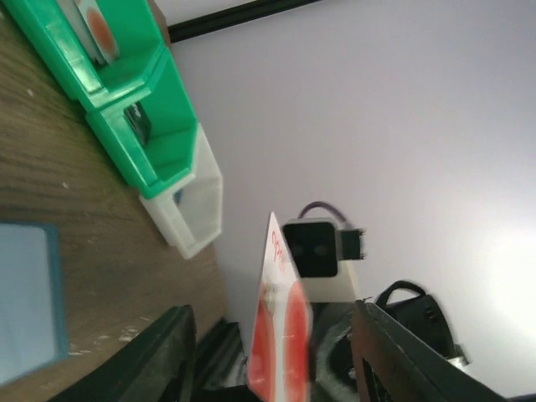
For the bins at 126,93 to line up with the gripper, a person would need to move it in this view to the right.
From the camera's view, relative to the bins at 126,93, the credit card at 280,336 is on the right.
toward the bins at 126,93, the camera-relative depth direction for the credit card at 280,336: farther
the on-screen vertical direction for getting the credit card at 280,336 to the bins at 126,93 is up
